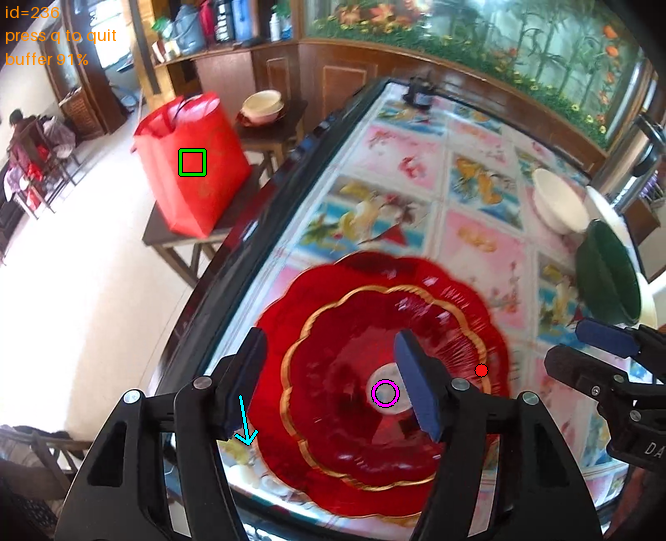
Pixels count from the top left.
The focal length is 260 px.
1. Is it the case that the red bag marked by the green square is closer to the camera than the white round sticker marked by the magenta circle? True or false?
false
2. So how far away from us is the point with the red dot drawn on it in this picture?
16.5 centimeters
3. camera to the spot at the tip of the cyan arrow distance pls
16.2 centimeters
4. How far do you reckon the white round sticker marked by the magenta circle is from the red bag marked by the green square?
49.4 centimeters
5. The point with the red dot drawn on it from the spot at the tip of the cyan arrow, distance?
19.2 centimeters
